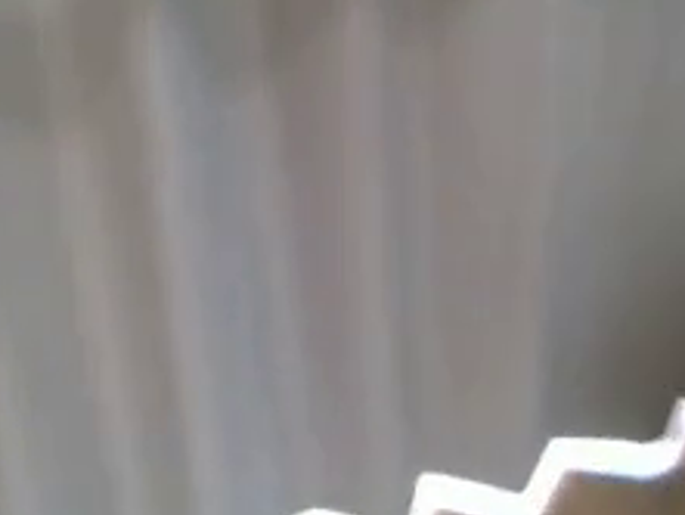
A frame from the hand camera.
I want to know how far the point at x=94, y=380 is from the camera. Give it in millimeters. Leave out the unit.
1070
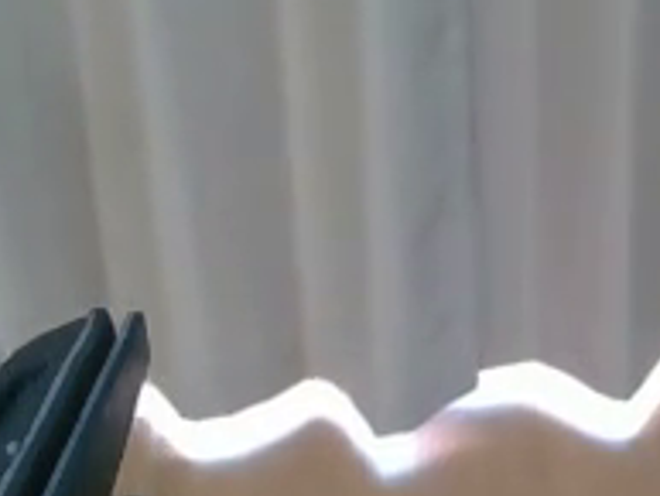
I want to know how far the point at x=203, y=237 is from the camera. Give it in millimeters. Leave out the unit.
1130
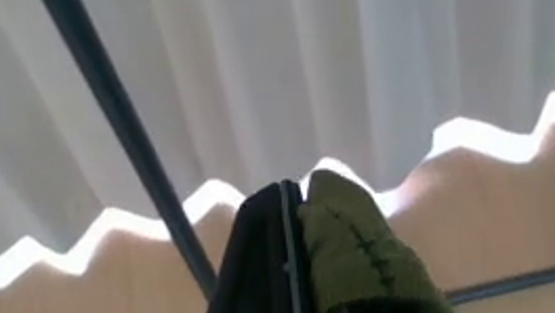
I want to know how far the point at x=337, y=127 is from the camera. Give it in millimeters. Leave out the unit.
1109
